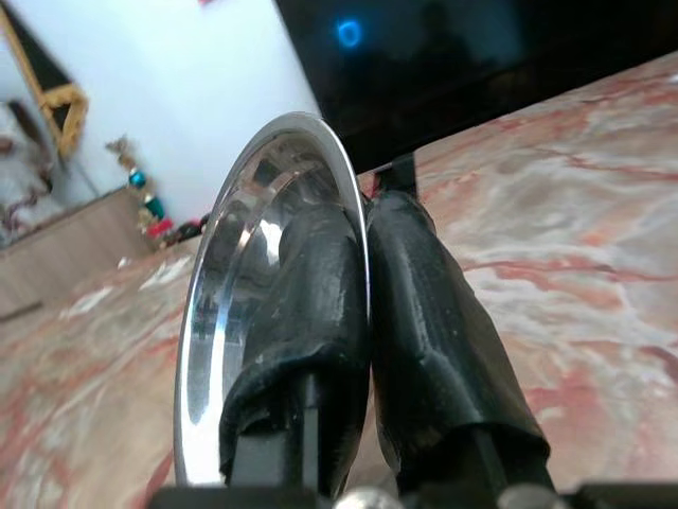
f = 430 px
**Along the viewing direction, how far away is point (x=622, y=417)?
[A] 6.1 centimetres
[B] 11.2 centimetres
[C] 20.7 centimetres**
C

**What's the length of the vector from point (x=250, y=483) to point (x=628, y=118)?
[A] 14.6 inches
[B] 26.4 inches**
B

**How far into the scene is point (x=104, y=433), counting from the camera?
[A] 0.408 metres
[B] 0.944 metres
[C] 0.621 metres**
A

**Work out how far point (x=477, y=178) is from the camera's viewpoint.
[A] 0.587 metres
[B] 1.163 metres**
A

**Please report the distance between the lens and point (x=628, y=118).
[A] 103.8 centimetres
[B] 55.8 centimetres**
B

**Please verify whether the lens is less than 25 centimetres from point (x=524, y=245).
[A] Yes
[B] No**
B

